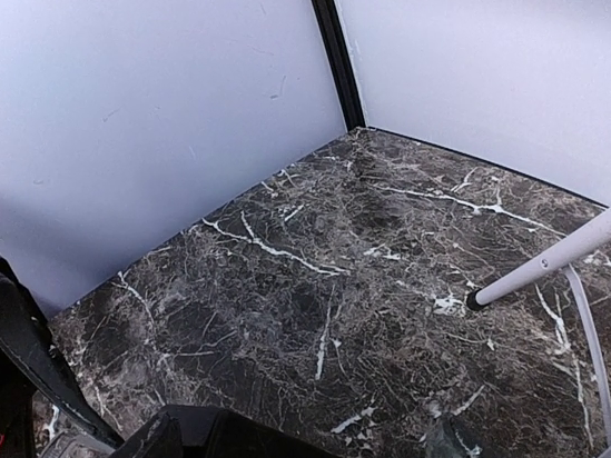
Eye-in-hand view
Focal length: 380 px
The depth at the spot at pixel <281, 60> is 25.1 in.
Of the spot at pixel <145, 225> and the spot at pixel <374, 304>, nearest the camera position is the spot at pixel <374, 304>.
Looking through the camera, the spot at pixel <587, 101> is about 13.9 in away.
The distance from the camera to the spot at pixel <360, 371> is 11.5 in.
Going straight from the spot at pixel <360, 371> to the spot at pixel <281, 60> covers 21.6 in.
Out of the spot at pixel <317, 1> and the spot at pixel <480, 208>, the one further from the camera is the spot at pixel <317, 1>.
The vector from the spot at pixel <587, 101> to the spot at pixel <317, 1> has a length of 19.0 in.
The direct distance between the spot at pixel <374, 304> and the spot at pixel <480, 208> works out to 6.7 in.
